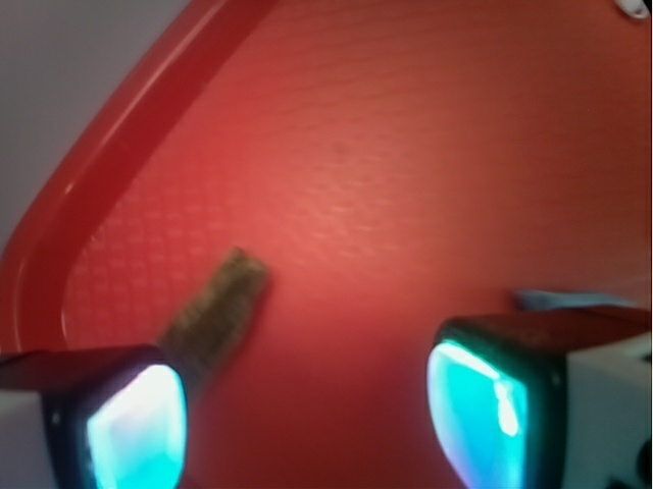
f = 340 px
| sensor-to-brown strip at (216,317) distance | 4.9 in |
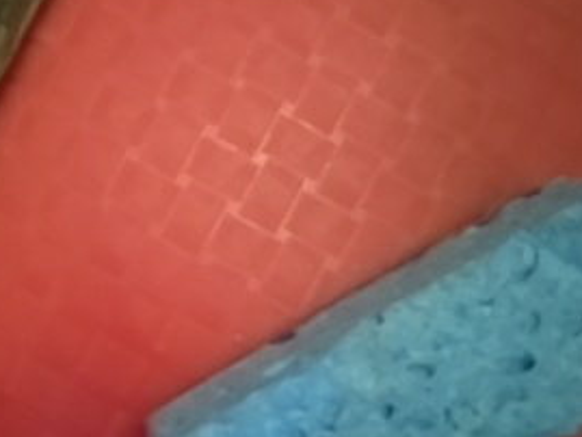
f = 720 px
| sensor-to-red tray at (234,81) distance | 4.4 in |
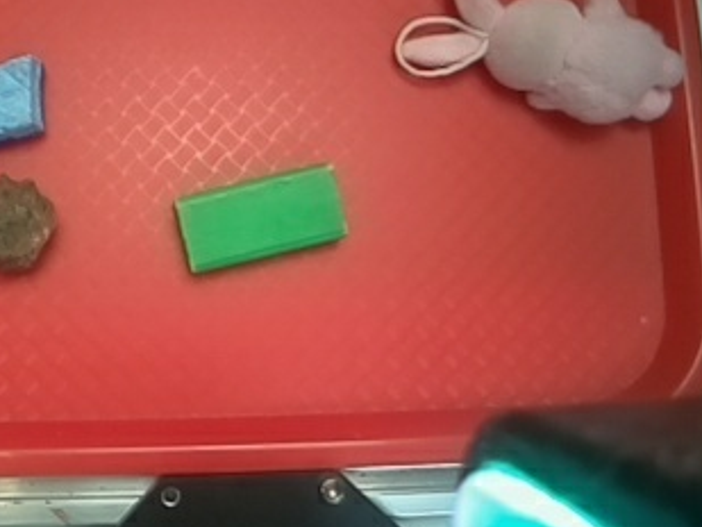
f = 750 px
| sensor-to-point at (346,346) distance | 11.8 in |
